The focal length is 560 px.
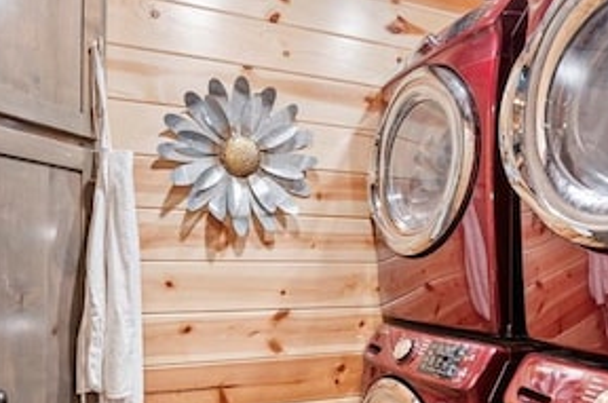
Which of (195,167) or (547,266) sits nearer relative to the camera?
(547,266)

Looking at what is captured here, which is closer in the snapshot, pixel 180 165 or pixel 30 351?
pixel 30 351

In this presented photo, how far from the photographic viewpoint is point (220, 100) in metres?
1.97

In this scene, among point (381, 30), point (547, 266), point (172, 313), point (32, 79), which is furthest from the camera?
point (381, 30)

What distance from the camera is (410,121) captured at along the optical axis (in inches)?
75.8

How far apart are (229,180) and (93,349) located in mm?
704

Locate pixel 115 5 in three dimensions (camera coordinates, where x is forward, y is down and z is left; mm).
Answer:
(1923, -602, 579)

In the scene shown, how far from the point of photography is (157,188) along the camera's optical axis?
1890 millimetres

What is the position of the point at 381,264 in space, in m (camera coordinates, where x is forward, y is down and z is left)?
(2.05, 0.24, -0.29)

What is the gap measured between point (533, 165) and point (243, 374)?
1216 millimetres

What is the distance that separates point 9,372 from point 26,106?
2.06 ft

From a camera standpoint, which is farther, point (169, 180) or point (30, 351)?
point (169, 180)

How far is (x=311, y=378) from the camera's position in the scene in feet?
6.60

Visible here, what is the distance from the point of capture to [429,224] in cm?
166

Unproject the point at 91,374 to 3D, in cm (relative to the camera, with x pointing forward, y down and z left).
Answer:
(149, 46, 55)

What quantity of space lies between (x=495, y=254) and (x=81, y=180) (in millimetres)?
1126

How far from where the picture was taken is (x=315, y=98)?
2135mm

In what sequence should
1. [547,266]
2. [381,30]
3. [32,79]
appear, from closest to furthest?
[547,266] < [32,79] < [381,30]

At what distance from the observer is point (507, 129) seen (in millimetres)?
1313

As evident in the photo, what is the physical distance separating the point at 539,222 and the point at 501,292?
26cm

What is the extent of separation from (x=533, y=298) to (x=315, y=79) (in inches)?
47.7

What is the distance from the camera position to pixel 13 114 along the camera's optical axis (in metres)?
1.41

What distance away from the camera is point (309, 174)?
2.10 m
